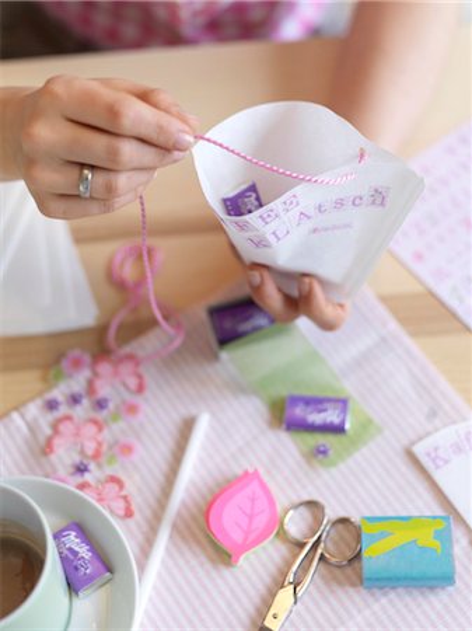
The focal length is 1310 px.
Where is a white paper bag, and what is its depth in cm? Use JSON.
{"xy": [308, 208], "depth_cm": 82.1}
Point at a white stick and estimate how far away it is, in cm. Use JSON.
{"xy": [172, 511], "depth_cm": 88.4}
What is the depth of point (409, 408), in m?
0.916
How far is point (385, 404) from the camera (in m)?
0.919
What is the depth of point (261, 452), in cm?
90.9
